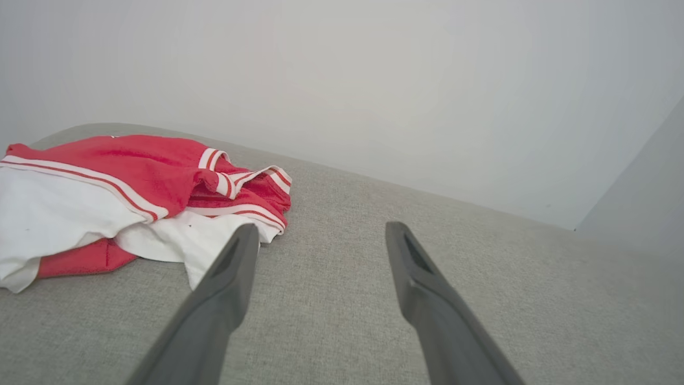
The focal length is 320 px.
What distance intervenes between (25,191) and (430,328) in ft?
0.957

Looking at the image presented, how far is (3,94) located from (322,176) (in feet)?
2.282

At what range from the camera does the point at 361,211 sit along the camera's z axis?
37.4cm

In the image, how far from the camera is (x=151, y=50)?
0.562m

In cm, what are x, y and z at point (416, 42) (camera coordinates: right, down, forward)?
(13.1, -26.4, 57.0)

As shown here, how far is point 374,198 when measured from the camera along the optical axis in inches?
16.35

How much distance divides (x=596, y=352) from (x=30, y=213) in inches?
18.48

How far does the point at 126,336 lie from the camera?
190 mm

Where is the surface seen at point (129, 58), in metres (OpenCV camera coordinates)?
(-0.392, -0.247, 0.566)

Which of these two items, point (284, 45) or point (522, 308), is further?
point (284, 45)

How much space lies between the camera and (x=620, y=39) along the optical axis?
0.576 metres

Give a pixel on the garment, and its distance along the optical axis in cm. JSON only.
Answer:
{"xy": [95, 208], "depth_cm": 22.4}

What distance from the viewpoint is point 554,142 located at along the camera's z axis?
0.665 m

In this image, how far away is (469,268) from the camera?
33.3 cm

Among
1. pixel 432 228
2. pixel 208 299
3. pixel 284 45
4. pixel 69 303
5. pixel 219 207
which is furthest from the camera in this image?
pixel 284 45

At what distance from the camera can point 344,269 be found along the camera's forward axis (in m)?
0.284

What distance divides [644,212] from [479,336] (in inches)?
40.81

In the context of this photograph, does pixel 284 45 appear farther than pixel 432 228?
Yes
